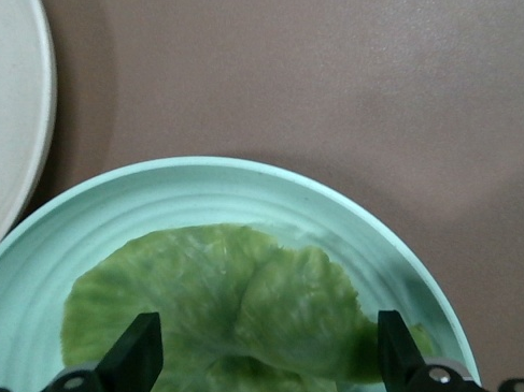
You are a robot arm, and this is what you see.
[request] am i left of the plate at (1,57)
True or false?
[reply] False.
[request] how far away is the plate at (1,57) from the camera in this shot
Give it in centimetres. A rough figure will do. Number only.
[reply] 17
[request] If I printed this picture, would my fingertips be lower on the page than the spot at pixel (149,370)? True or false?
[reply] False.
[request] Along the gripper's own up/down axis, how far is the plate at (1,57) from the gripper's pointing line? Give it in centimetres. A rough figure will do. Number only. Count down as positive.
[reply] -10
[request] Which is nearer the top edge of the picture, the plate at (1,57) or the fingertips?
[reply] The plate at (1,57).
